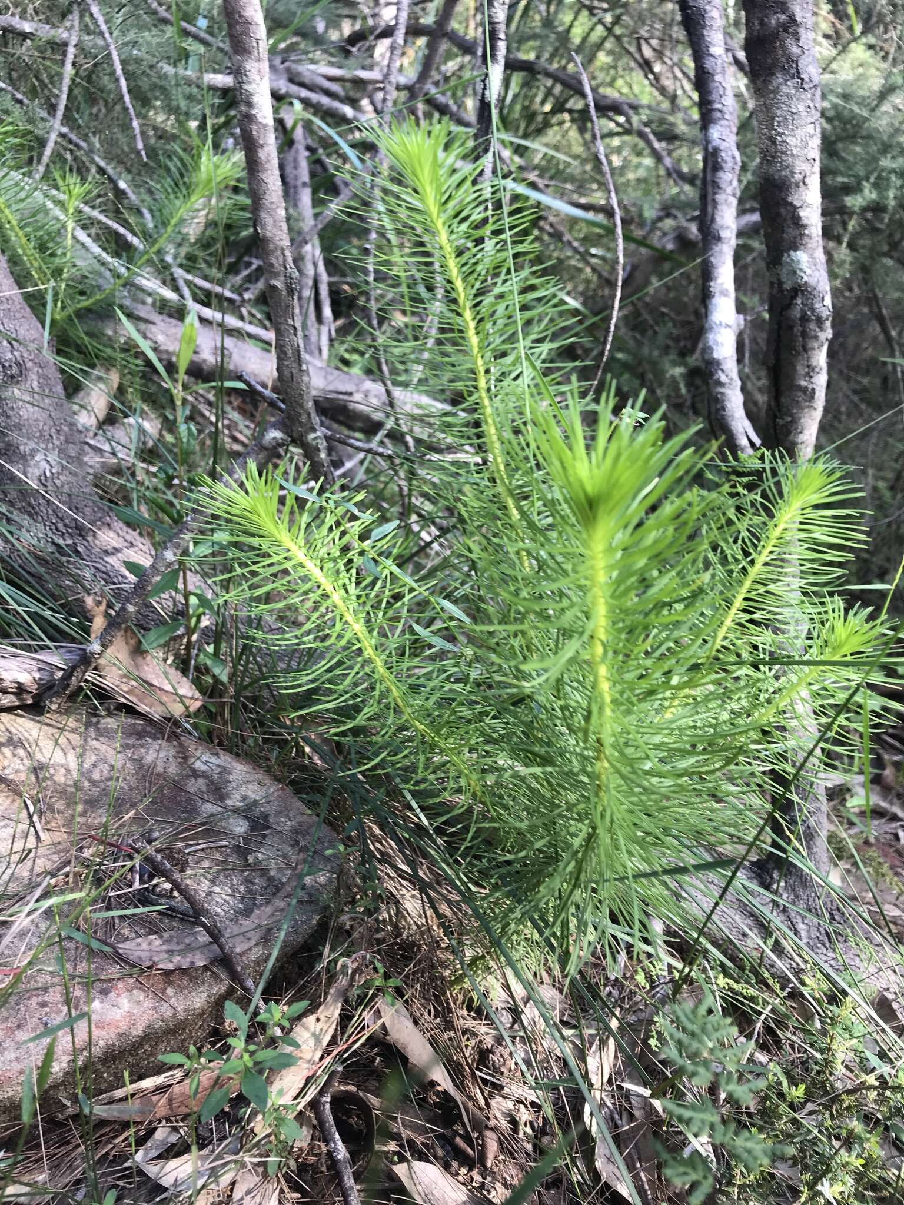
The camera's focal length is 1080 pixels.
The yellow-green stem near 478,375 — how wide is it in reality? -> 0.6 cm
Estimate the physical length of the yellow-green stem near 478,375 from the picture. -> 23.7 cm
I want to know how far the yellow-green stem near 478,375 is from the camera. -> 71.2 cm
